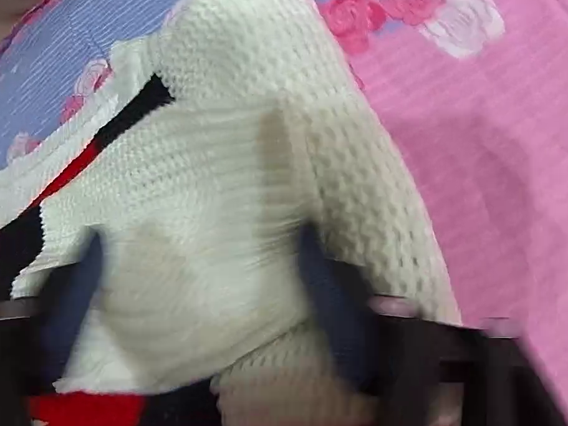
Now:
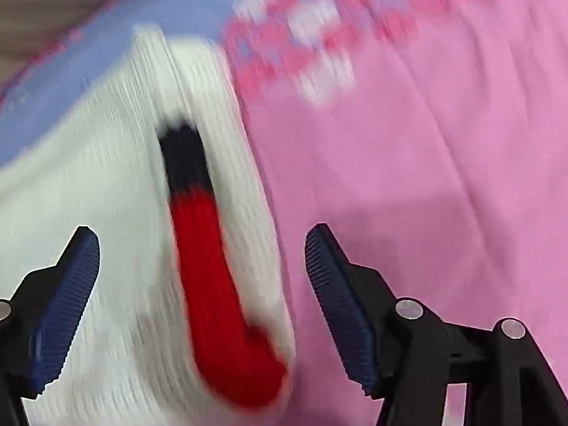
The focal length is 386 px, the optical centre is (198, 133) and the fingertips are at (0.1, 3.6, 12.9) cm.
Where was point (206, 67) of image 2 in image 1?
[296, 5]
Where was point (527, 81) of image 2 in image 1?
out of view
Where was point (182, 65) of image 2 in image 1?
[264, 4]
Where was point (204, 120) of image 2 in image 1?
[302, 74]
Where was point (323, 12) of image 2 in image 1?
out of view
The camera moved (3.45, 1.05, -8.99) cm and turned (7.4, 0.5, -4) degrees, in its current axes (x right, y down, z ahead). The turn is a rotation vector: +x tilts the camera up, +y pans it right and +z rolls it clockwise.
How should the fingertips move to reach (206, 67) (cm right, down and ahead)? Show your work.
Match in image 1: (296, 5)
Lens distortion: small
With the camera's turn undone = (296, 5) rotated by (-7.4, -0.5, 4) degrees = (296, 65)
Shift in x = 296 - 206 = 90 px
Pixels from centre = 296 - 198 = 98 px
Depth = (focal length × move right - pixels from centre × move ahead) / shift = (386 × 3.45 - 98 × (-8.99)) / 90 = (1331.7 - (-881.02)) / 90 = 2212.72 / 90 = 24.6 cm
Right of the camera = (x - centre x) × depth / focal length = (206 - 198) × 24.6 / 386 = 0.5 cm
Down from the camera = (y - centre y) × depth / focal length = (67 - 133) × 24.6 / 386 = -4.2 cm
Offset = (right, down, depth) - fingertips = (0.5, -4.2, 24.6) - (0.1, 3.6, 12.9) = (0.4, -7.8, 11.7) cm
Between the fingers? no
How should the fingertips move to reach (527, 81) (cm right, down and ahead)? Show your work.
Match in image 1: out of view, so can't triangulate
Depth ≈ 13.9 cm
Right of the camera ≈ 16.5 cm
Down from the camera ≈ -2.6 cm
Offset = (right, down, depth) - fingertips = (16.5, -2.6, 13.9) - (0.1, 3.6, 12.9) = (16.4, -6.2, 1.0) cm
Between the fingers? no
